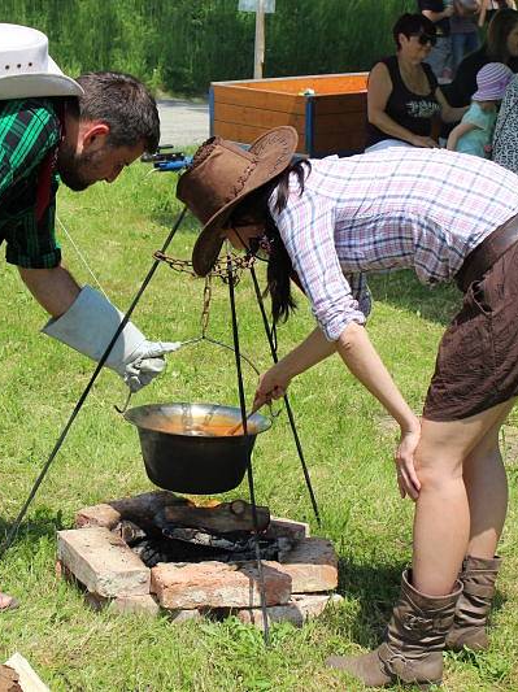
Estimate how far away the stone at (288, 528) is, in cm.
424.2
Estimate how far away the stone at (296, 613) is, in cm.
385.2
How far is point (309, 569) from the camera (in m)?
3.94
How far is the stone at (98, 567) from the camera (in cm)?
390.4
